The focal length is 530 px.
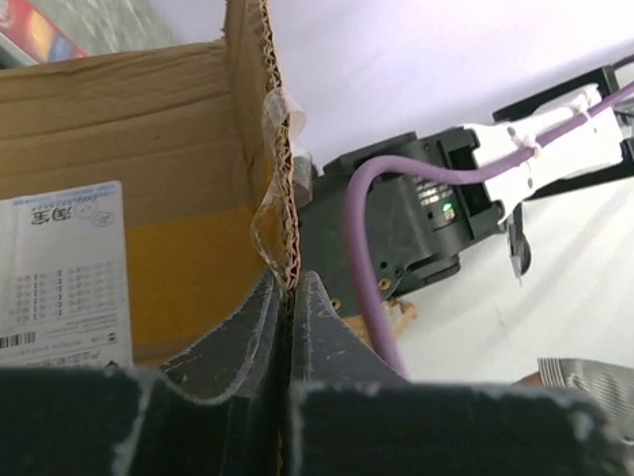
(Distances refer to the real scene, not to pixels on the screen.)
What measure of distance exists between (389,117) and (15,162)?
0.757m

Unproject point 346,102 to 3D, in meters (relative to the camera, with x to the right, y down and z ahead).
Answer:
(0.049, -0.227, 0.883)

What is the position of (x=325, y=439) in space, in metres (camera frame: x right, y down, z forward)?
(0.001, 0.012, 0.032)

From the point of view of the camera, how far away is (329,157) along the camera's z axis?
98.3 cm

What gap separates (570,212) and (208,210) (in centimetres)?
108.3

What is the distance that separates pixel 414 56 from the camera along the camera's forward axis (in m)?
0.822

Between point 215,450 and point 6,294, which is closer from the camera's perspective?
point 215,450

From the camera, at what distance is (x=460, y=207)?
0.296 meters

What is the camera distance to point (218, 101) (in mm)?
231

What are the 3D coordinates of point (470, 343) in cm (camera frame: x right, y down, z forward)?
(40.6, 27.8, 142.2)

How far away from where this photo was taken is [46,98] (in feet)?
0.781

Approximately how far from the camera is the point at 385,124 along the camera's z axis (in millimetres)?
929

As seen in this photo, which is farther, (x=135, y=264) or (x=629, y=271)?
(x=629, y=271)

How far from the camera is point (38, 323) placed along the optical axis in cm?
20.8

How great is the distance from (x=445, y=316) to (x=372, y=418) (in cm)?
137.2

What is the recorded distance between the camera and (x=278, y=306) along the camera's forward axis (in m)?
0.113

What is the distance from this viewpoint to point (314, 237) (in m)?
0.228

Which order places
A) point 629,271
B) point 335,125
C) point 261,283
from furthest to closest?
point 629,271
point 335,125
point 261,283

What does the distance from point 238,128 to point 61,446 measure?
204 mm

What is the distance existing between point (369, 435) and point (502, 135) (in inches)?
12.95

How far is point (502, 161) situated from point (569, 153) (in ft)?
0.251

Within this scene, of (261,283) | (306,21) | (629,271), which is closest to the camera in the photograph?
(261,283)
